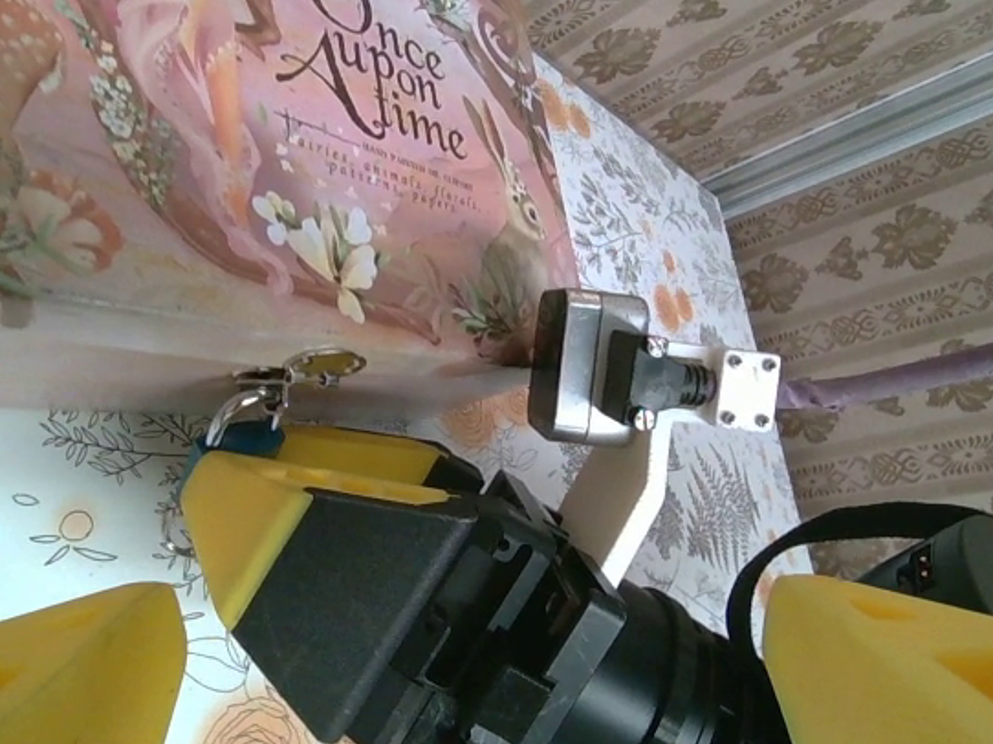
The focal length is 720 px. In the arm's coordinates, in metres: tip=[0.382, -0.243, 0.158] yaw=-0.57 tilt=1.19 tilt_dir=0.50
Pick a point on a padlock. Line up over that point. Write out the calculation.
Padlock: pixel (248, 433)
Where the gripper would land: (224, 644)
Offset right in the image ≈ 0.025 m
Offset up in the image ≈ 0.060 m
Image right, in the arm's axes = (cos(yaw), sin(yaw)) = (cos(-0.57), sin(-0.57)) = (0.842, -0.540)
Image up, in the arm's axes = (-sin(yaw), cos(yaw)) = (0.540, 0.842)
Move = offset right × image right + offset up × image up = 0.025 × (0.842, -0.540) + 0.060 × (0.540, 0.842) = (0.053, 0.037) m
New position = tip + move = (0.382, -0.243) + (0.053, 0.037) = (0.435, -0.206) m
Length of the move = √(0.053² + 0.037²) = 0.065 m
Lined up already (within 0.02 m)? 0.065 ≥ 0.02, so no
